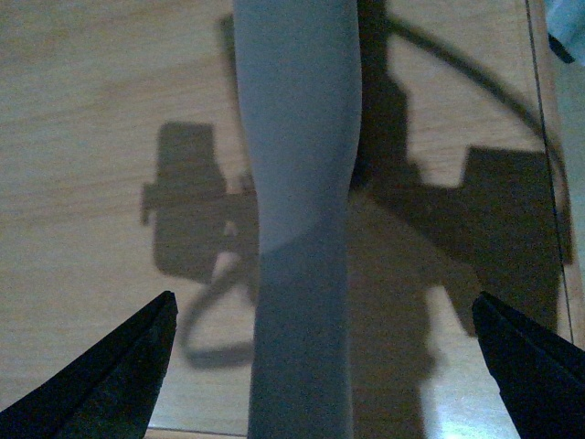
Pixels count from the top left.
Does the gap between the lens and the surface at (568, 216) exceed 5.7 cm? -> yes
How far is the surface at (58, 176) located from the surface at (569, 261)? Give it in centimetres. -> 24.8 cm
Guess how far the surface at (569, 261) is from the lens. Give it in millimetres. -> 134 mm
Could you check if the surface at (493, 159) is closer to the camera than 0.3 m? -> yes
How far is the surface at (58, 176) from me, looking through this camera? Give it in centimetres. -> 20.3 cm
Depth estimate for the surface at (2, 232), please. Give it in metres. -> 0.211 m
